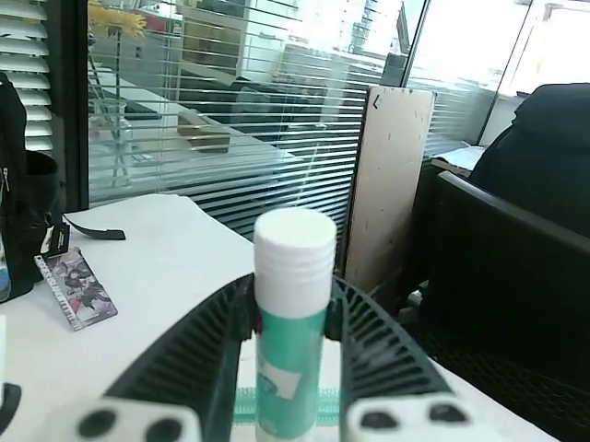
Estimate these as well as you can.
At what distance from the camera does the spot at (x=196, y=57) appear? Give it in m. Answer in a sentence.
Along the camera's viewing axis, the spot at (x=196, y=57) is 0.745 metres out.

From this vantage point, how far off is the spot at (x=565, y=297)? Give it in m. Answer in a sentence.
From where the picture was taken, the spot at (x=565, y=297) is about 0.573 metres away.

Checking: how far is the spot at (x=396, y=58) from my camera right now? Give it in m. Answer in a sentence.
The z-distance from the camera to the spot at (x=396, y=58) is 1.176 metres.

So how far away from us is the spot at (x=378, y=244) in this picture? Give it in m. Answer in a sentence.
From the lens, the spot at (x=378, y=244) is about 1.357 metres away.

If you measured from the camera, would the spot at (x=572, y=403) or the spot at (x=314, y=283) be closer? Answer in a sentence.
Between the spot at (x=572, y=403) and the spot at (x=314, y=283), the one more in the foreground is the spot at (x=314, y=283).

